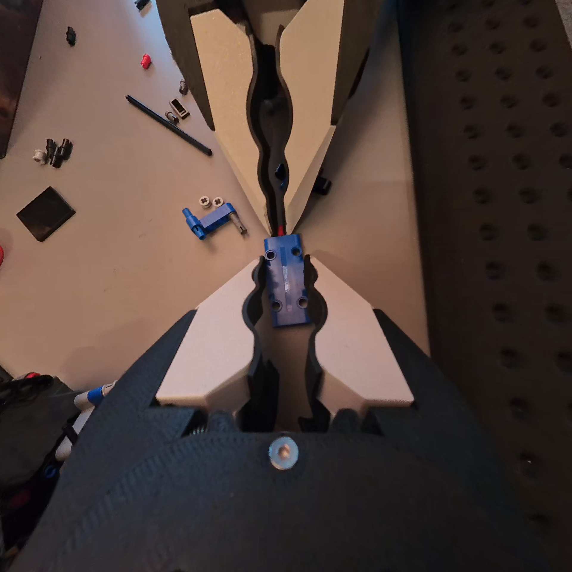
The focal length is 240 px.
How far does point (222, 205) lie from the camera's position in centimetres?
15.9

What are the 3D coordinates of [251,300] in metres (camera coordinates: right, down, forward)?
(-0.014, 0.006, 0.100)

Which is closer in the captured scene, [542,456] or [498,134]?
[542,456]

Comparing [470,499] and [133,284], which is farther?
[133,284]

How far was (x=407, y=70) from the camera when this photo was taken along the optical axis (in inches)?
6.80

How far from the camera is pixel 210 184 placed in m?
0.172

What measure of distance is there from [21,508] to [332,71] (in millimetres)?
226

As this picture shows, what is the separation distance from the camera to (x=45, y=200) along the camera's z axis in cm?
17.8

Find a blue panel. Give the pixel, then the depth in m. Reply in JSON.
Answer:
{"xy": [287, 283], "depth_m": 0.144}

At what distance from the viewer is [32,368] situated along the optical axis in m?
0.151

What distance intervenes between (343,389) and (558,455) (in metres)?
0.114

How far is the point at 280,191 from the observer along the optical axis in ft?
0.545

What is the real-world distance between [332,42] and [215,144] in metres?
0.110

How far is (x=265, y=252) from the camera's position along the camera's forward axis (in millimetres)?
149

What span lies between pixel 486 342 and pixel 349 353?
8.6 cm

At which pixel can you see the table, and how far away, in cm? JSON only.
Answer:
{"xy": [124, 278], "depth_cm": 16.1}

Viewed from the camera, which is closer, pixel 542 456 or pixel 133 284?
pixel 542 456

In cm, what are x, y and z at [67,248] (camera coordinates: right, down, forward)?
(-15.5, -2.6, 17.0)

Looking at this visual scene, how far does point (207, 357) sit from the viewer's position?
74 mm
